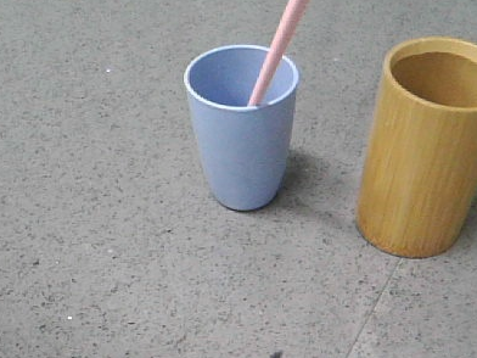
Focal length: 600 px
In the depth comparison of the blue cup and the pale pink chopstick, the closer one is the pale pink chopstick.
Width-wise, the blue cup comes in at 7 cm.
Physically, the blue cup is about 12 cm in length.
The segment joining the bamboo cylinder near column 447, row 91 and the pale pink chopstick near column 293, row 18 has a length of 16 cm.
